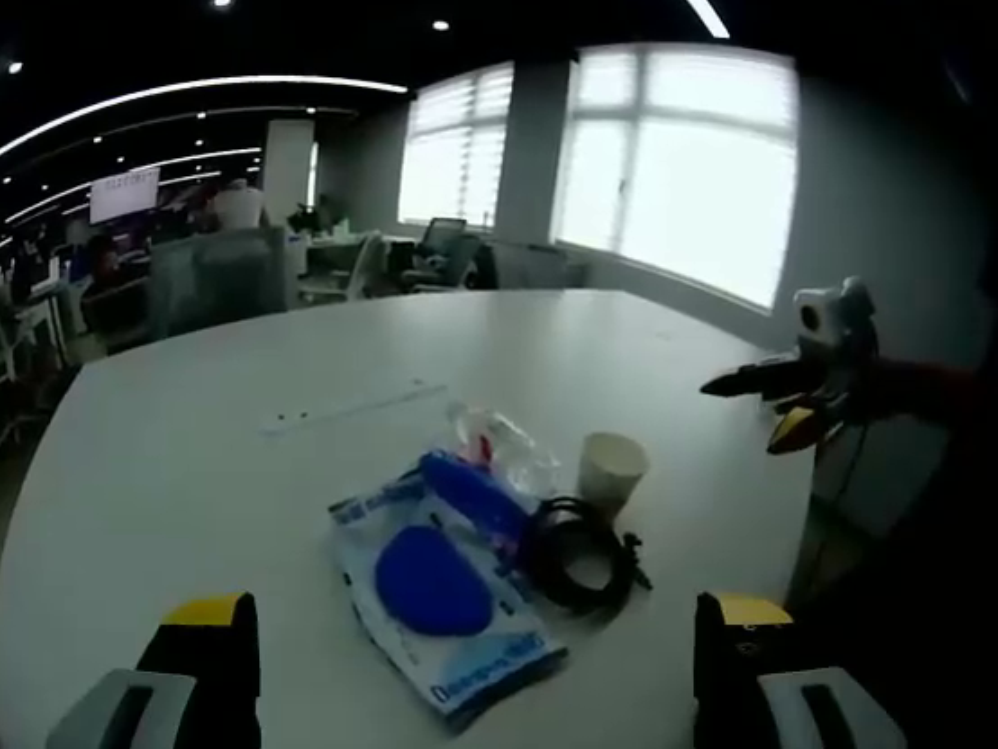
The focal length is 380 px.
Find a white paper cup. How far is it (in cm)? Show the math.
Position in the image: (613, 461)
Endpoints: (581, 454), (633, 487)
Span in pixels = sqrt((633 - 581)**2 + (487 - 454)**2) = 62 px
Actual span ~ 6.1 cm
Depth = focal length * actual span / span in pixels = 380 * 6.1 / 62 = 37.4 cm
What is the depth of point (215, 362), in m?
0.59
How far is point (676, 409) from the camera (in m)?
0.56
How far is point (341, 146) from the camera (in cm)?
433.9
